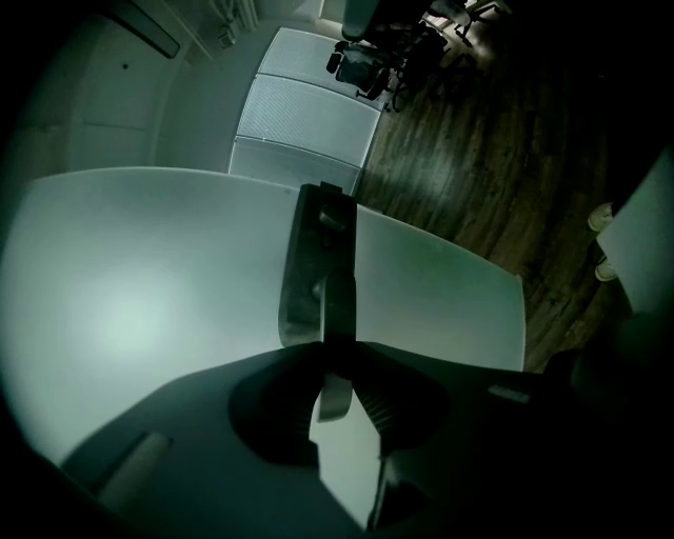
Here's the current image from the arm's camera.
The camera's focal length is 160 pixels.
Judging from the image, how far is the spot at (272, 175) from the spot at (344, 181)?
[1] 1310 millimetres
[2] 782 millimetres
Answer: [1]
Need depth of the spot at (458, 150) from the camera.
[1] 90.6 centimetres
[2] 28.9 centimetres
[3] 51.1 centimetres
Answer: [1]
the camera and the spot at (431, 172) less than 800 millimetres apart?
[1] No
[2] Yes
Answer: [1]
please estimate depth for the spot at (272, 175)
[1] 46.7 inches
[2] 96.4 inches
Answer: [2]
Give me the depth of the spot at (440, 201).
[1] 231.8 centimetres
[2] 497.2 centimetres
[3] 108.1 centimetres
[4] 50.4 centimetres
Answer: [3]
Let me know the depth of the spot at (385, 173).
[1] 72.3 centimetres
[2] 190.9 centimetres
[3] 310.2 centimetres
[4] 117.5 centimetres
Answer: [2]
